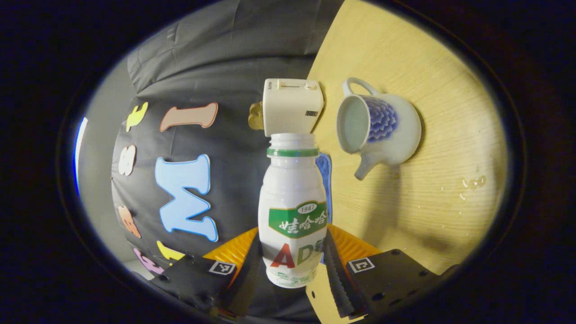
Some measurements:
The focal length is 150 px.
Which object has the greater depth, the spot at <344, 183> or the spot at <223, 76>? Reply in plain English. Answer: Checking the spot at <344, 183> against the spot at <223, 76>, the farther from the camera turns out to be the spot at <223, 76>.
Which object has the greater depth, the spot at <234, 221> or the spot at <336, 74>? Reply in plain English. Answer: Checking the spot at <234, 221> against the spot at <336, 74>, the farther from the camera turns out to be the spot at <234, 221>.
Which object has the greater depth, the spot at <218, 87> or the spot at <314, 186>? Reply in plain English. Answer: Checking the spot at <218, 87> against the spot at <314, 186>, the farther from the camera turns out to be the spot at <218, 87>.
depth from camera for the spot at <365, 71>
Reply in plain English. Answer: The distance between the lens and the spot at <365, 71> is 172 mm.
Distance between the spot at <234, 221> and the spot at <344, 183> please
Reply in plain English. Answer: distance from the spot at <234, 221> to the spot at <344, 183> is roughly 369 mm
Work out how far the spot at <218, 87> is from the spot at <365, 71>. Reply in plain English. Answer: The direct distance between the spot at <218, 87> and the spot at <365, 71> works out to 553 mm.
